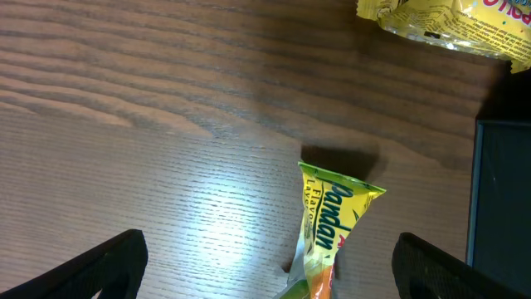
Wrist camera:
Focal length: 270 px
end effector move to the small yellow-green packet @ (479, 27) (L/R, U/D, F/B) (inches; positive means left and up and forward): (-4.7, 2.7, 3.7)
